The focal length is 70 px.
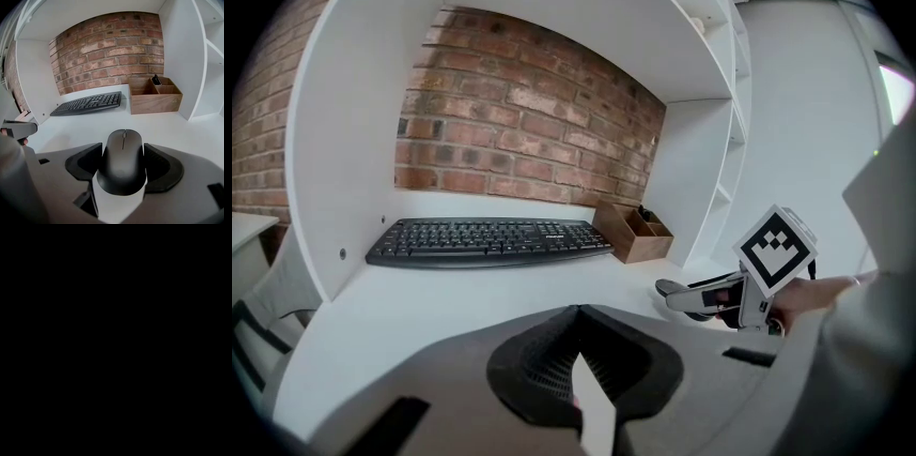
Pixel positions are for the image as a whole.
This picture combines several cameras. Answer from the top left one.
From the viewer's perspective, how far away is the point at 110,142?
0.101 m

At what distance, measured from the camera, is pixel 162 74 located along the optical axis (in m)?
0.315

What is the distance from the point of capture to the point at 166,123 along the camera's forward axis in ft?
0.515

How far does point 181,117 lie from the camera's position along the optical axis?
155mm

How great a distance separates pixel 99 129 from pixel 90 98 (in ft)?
0.674

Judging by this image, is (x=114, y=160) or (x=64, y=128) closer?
(x=114, y=160)

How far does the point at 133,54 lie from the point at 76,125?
46.1 centimetres

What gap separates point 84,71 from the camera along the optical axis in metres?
0.396

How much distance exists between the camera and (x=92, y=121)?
9.52 inches

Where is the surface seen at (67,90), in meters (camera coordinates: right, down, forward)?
(-0.377, -0.176, 0.496)

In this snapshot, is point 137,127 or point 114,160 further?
point 137,127

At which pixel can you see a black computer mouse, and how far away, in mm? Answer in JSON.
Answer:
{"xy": [122, 161], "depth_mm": 70}

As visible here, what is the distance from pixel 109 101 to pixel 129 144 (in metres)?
0.192

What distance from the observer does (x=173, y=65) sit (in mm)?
164

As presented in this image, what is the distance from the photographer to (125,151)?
0.080m

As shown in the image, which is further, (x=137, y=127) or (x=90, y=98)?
(x=90, y=98)

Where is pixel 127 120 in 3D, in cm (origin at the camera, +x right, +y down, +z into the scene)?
(4.8, 2.8, 20.8)

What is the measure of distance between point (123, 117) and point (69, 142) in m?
0.190
